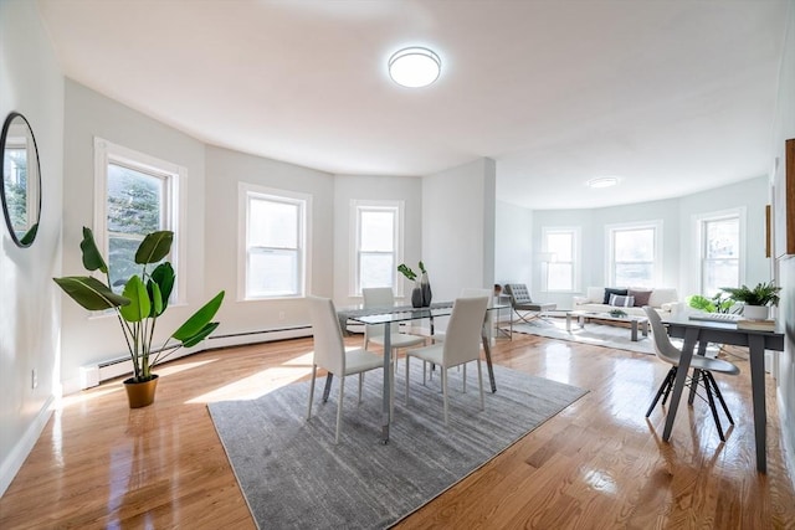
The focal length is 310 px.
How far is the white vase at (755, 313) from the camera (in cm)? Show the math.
Edges: (742, 312), (769, 313)
Real size ≈ 17.5 cm
Size in pixels = √((769 - 742)² + (313 - 312)²) = 27 px
Depth = focal length × real size / size in pixels = 310 × 17.5 / 27 = 200.9 cm
